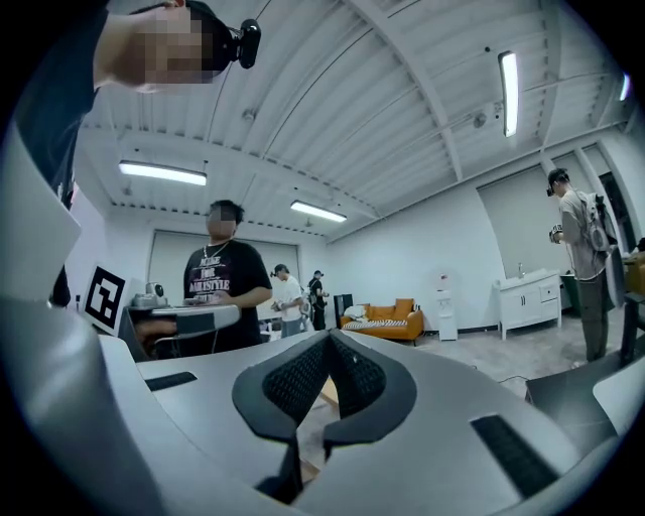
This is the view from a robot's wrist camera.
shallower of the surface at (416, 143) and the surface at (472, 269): surface at (416, 143)
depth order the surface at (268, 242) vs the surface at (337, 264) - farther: surface at (337, 264)
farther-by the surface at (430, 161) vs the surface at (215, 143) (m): 0.67
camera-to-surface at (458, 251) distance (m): 2.27
